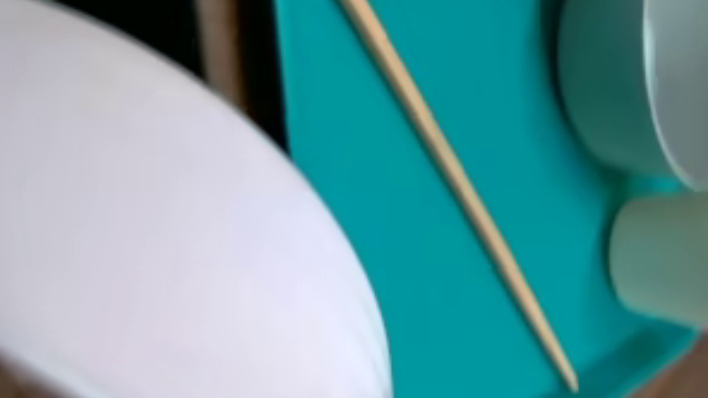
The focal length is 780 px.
The distance from the camera to the bowl located at <54, 214> is 0.064 m.
The spot at <550, 284> is at a depth of 0.335 m.
From the viewpoint, the spot at <346, 118> is farther than the spot at <236, 262> by approximately 0.174 m.
